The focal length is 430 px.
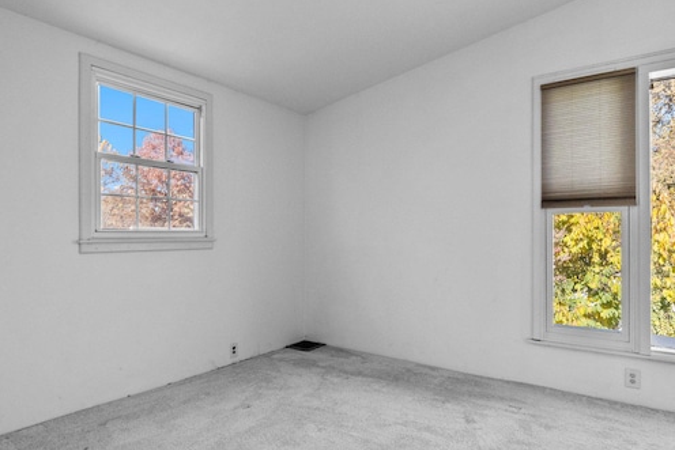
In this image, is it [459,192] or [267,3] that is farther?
[459,192]

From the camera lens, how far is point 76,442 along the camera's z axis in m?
2.32

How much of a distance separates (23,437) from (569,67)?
430 cm

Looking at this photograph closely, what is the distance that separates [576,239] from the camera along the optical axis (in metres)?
3.18

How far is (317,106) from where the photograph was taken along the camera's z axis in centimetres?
456

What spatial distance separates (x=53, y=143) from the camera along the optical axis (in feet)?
8.94

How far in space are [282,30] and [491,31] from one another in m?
1.68

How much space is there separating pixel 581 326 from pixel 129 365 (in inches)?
130

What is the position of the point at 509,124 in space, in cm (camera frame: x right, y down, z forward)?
(137, -80, 342)

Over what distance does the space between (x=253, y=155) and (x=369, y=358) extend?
2223mm

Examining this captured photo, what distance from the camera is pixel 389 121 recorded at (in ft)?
13.4

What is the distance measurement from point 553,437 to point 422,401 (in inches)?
32.7

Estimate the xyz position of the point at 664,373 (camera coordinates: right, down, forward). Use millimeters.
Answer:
(2149, 977, 2763)

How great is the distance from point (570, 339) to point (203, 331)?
9.50 feet

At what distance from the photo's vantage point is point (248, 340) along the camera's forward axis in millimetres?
3987

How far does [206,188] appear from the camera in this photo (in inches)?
143

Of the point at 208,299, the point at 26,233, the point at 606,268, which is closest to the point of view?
the point at 26,233

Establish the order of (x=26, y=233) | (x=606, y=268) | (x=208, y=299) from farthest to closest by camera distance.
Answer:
(x=208, y=299) → (x=606, y=268) → (x=26, y=233)

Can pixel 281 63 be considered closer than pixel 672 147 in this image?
No

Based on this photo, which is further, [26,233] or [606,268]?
[606,268]

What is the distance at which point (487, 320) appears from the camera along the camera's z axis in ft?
11.3

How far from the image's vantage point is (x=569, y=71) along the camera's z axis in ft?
10.4

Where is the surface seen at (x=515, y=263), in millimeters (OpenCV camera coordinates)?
(1396, 303, 3340)
